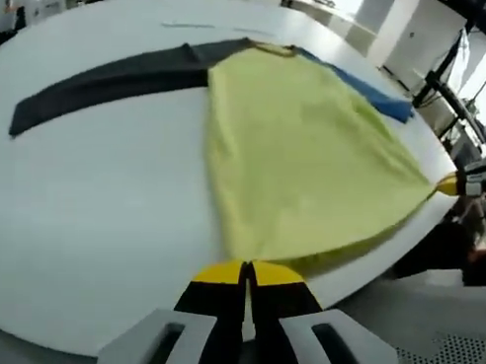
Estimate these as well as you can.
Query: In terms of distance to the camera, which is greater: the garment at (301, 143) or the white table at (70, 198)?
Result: The garment
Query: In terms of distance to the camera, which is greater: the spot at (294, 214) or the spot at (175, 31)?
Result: The spot at (175, 31)
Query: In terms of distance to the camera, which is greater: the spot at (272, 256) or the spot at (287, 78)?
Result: The spot at (287, 78)
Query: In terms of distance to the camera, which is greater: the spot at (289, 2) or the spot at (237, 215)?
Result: The spot at (289, 2)
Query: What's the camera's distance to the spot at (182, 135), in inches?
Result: 8.1 in
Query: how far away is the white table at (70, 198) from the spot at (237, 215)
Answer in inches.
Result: 6.1 in
